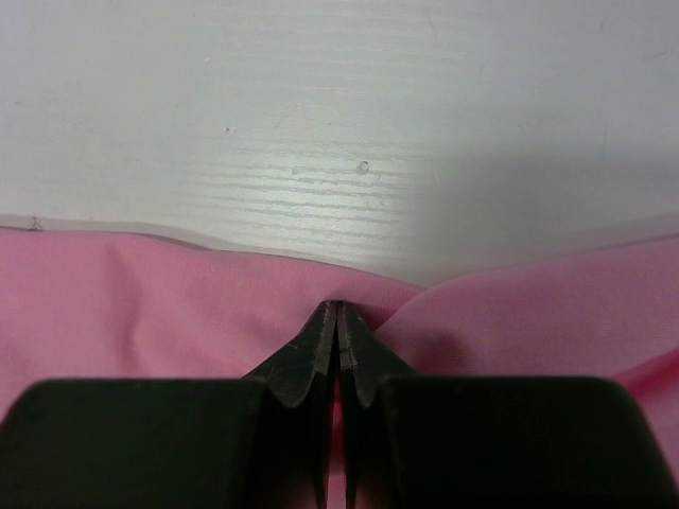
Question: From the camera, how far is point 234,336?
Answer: 15.3 centimeters

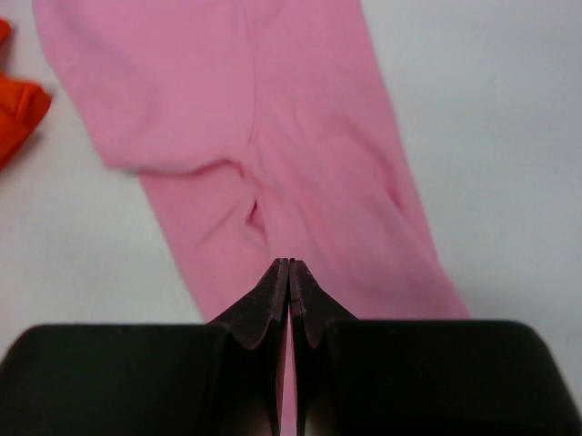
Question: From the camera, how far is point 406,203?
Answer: 27.8 centimeters

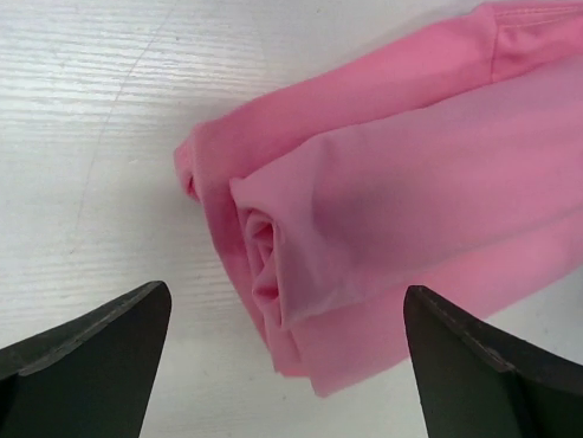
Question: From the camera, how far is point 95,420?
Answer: 9.9 centimeters

